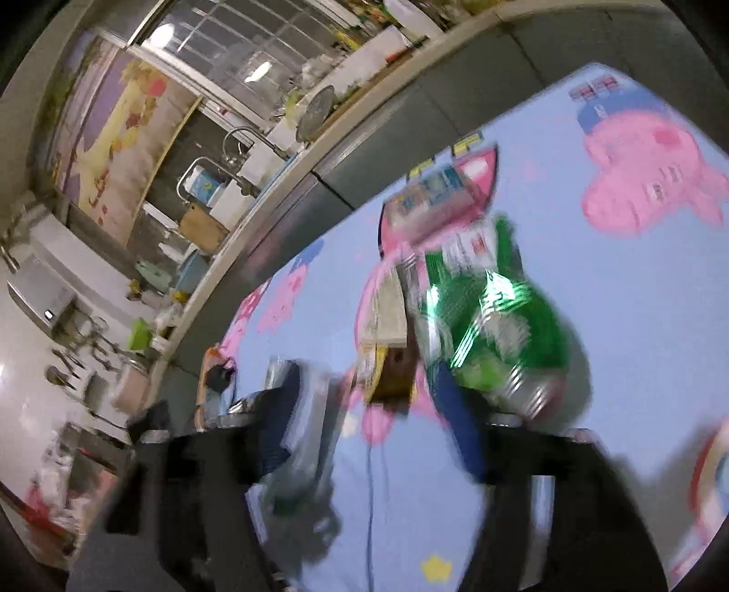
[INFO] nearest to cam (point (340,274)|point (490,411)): point (490,411)
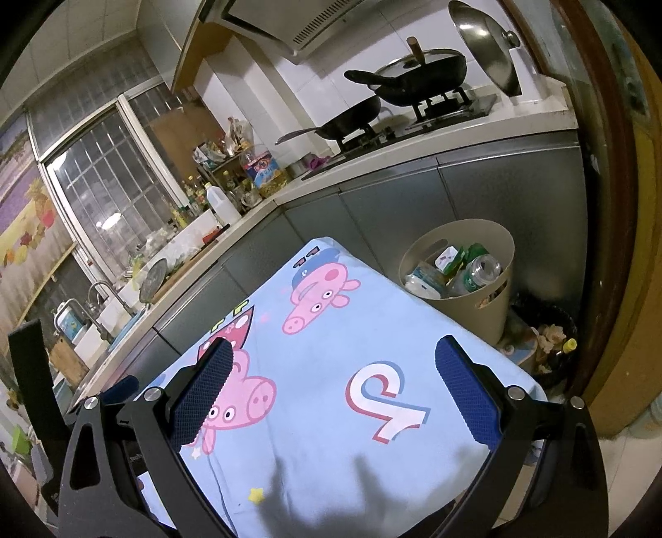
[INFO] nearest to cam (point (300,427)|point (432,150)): point (300,427)
